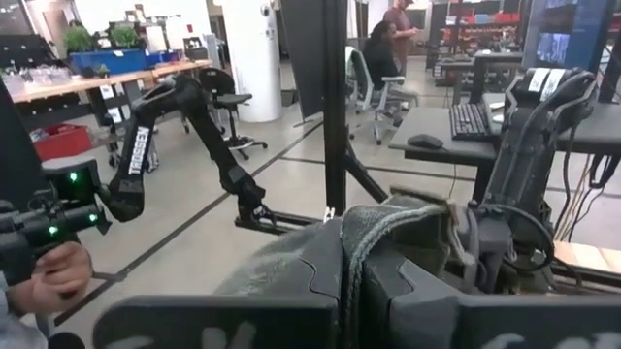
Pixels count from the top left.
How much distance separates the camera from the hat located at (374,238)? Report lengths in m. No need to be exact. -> 0.08
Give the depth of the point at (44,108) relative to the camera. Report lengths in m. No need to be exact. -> 2.91
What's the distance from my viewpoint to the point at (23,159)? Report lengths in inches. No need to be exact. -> 60
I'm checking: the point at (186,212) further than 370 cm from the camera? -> No.
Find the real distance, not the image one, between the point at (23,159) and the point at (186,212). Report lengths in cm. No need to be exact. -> 116
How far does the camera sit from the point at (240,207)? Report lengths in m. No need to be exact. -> 0.81
